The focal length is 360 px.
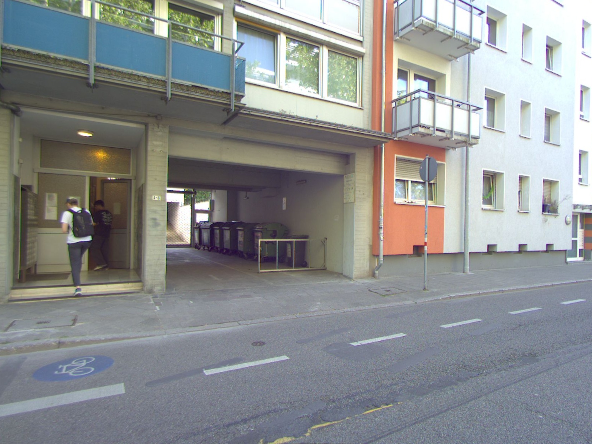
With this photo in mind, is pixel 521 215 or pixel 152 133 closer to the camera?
pixel 152 133

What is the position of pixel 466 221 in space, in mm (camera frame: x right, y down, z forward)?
(5633, -21, 11766)

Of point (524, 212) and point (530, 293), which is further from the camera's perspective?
point (524, 212)

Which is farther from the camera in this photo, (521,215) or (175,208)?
(175,208)

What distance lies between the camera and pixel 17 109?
6.87 meters

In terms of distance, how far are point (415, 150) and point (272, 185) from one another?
620 cm

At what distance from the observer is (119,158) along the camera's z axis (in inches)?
379

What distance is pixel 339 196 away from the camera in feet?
35.7

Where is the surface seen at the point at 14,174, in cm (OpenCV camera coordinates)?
(-526, -85, 711)

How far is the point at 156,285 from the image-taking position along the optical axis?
7647 millimetres

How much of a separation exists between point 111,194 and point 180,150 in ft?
9.14

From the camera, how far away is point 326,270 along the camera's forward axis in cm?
1062

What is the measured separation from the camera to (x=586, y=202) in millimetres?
15952

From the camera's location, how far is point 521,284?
31.5 ft

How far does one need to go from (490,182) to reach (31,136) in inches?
553

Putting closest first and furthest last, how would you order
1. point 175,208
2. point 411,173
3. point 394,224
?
point 394,224 → point 411,173 → point 175,208

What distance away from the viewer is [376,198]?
10.1m

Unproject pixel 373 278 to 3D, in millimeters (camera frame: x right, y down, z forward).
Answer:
(2081, 1455, 9603)

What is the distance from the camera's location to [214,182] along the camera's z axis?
14.3 m

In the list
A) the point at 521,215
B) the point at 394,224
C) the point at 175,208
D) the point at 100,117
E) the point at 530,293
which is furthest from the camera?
the point at 175,208

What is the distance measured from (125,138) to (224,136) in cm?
258

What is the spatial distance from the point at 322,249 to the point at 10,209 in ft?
25.2

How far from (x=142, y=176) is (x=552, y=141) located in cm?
1543
